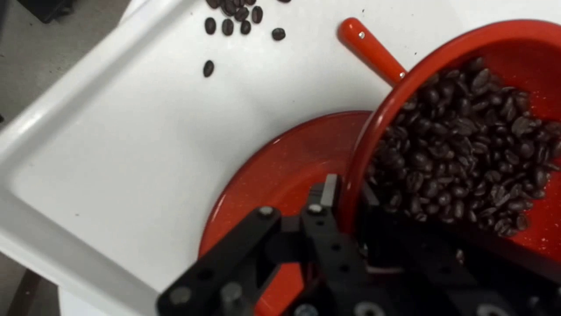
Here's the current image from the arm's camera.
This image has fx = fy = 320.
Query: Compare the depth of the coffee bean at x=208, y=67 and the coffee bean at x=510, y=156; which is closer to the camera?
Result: The coffee bean at x=510, y=156
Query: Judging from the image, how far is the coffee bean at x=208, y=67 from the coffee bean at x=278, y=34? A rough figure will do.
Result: 2 inches
